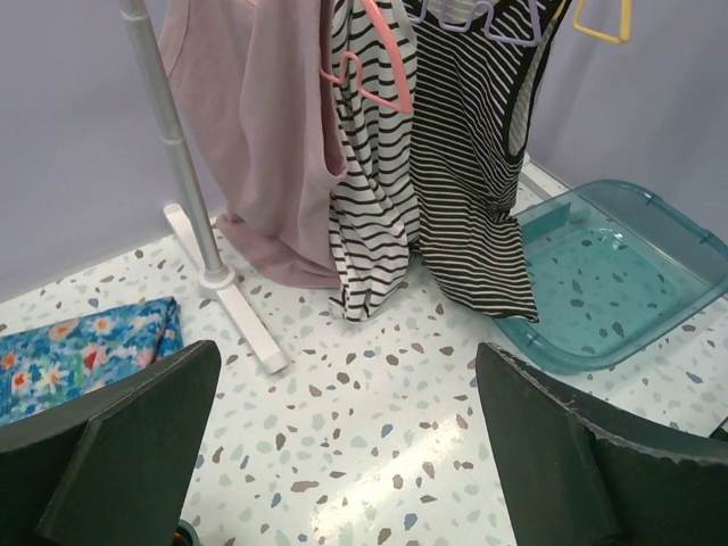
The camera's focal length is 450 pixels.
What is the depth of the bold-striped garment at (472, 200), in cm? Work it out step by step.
True size ≈ 31.9 cm
Endpoints: (462, 302), (489, 39)
Size in pixels = √((489 - 462)² + (302 - 39)²) = 264 px
Depth = focal length × true size / size in pixels = 450 × 31.9 / 264 = 54.4 cm
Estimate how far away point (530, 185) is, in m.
0.833
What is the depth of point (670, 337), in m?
0.639
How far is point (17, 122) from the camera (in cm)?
54.7
